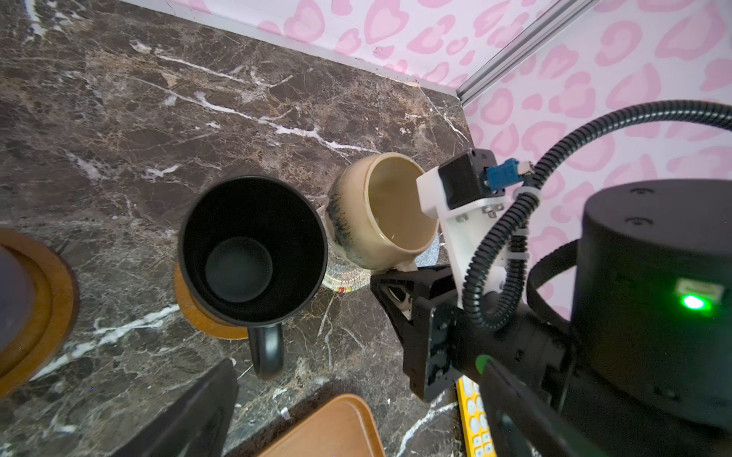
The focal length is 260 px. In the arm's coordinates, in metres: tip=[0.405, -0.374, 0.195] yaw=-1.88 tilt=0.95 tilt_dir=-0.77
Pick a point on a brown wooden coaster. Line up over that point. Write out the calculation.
Brown wooden coaster: pixel (199, 318)
Spot straight below the gripper: (281, 356)
Offset right in the picture ≈ -0.045 m
Offset up in the picture ≈ 0.025 m
Picture right, in the arm's axes = (cos(yaw), sin(yaw)) = (cos(-1.88), sin(-1.88)) = (-0.304, -0.953)
Picture up, in the arm's axes = (-sin(yaw), cos(yaw)) = (0.953, -0.304)
Move = offset right · picture right + offset up · picture up = -0.045 · (-0.304, -0.953) + 0.025 · (0.953, -0.304) = (0.038, 0.035) m
New position = tip + move = (0.405, -0.374) + (0.038, 0.035) = (0.443, -0.339) m
Distance to move = √(0.038² + 0.035²) = 0.052 m
Already lined up (within 0.02 m)? 0.052 ≥ 0.02, so no
